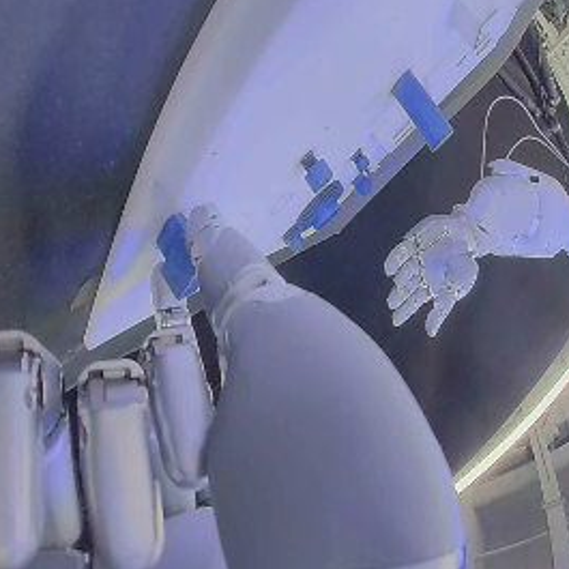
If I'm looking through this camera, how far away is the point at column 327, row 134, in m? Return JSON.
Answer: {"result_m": 0.140}
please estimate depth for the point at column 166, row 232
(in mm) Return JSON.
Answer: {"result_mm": 117}
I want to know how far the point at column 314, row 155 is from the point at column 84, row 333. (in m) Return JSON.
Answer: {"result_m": 0.153}
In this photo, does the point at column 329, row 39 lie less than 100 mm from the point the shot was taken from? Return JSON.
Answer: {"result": true}
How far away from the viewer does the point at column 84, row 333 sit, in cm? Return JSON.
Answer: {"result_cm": 14.3}
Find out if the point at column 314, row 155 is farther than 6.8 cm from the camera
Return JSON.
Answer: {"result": true}
